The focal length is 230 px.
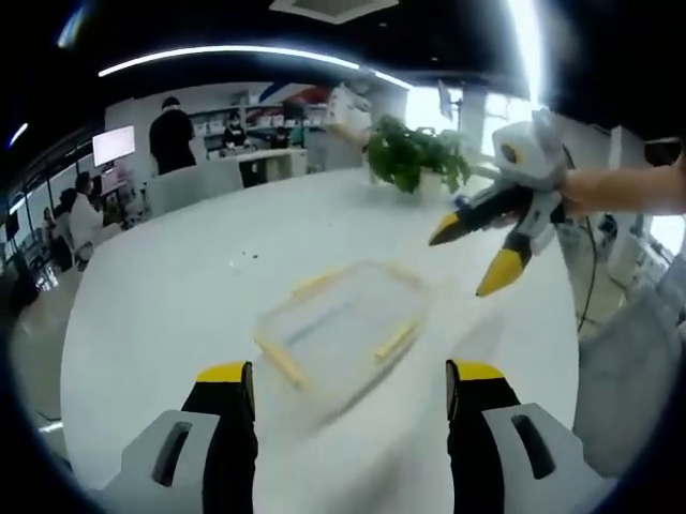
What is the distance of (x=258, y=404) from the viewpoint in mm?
179

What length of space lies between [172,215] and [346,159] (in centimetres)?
125.6

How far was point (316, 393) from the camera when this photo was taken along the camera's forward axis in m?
0.198

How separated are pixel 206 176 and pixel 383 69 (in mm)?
5499

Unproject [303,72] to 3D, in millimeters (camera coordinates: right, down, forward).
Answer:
(-1080, -4380, 3993)

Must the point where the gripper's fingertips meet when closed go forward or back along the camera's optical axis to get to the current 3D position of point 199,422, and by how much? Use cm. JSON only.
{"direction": "back", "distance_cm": 7.5}

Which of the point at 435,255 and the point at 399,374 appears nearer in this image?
the point at 399,374

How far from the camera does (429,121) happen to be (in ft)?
15.129

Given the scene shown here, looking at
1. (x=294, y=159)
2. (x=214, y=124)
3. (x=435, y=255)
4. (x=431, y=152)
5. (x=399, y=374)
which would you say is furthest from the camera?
(x=214, y=124)

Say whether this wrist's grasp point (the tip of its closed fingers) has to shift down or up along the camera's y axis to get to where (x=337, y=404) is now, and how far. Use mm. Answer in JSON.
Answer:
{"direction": "down", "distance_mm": 94}

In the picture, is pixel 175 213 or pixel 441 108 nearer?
pixel 175 213

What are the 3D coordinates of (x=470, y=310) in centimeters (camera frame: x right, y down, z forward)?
(18.3, 8.1, 30.4)

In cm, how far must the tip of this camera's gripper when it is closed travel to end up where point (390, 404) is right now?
12.4

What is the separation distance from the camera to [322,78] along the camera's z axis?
4.303 metres

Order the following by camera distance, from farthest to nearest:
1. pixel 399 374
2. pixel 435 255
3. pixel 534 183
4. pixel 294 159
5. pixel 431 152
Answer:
1. pixel 294 159
2. pixel 431 152
3. pixel 435 255
4. pixel 399 374
5. pixel 534 183

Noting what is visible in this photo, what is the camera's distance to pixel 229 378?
0.080 m

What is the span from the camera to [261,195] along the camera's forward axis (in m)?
0.808

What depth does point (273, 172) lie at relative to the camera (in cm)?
325.3

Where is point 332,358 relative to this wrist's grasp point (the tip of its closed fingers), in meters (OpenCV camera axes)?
(-0.016, 0.064, 0.113)

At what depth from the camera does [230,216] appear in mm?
615

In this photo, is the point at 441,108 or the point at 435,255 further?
the point at 441,108

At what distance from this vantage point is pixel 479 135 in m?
4.095

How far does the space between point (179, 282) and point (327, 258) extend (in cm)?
29.1

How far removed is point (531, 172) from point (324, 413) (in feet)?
1.001

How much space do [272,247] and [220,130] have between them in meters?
4.820

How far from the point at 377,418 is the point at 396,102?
252.15 inches

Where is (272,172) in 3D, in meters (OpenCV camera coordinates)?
(-1.206, -1.319, 3.268)
